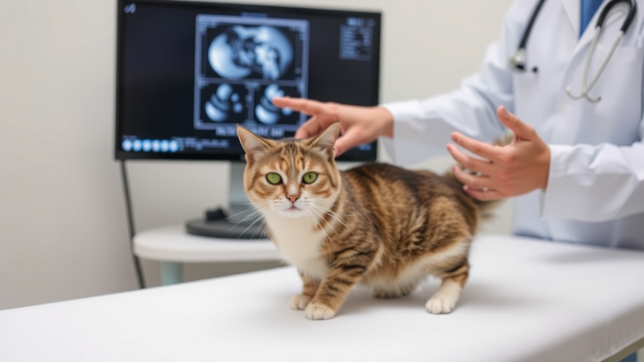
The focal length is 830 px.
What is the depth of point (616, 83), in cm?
124.8
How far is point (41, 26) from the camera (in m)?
1.449
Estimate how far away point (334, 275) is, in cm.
99.2
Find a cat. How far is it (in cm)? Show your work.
Pixel: (360, 224)
Edges: (244, 179), (468, 266)
Apparent size = √((468 - 244)² + (266 - 179)²) = 240 px
Actual size ≈ 29.0 cm
Distance = focal length · actual size / apparent size = 830 · 29.0 / 240 = 100.3 cm
